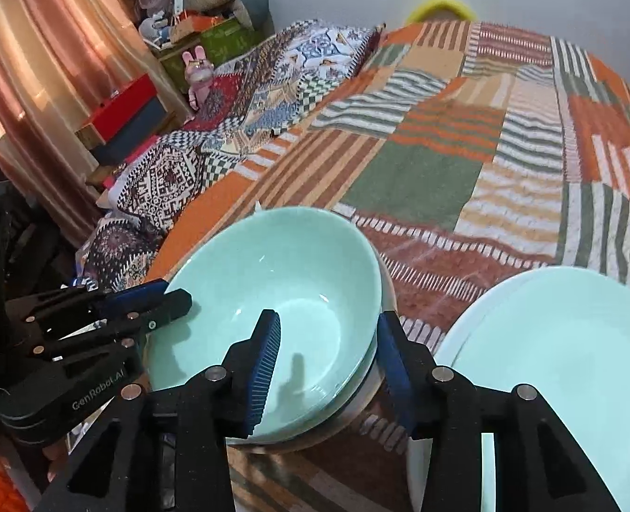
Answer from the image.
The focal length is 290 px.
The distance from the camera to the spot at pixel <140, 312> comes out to 0.14m.
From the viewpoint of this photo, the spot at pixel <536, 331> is 0.13m away.
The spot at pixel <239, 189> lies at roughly 0.33m from the camera.
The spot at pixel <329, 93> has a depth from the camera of 0.48m.
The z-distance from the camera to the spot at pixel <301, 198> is 0.28m.
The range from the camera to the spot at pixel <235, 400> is 0.07m.
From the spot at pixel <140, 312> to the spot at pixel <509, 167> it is 0.32m.
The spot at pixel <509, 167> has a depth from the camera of 0.22m.
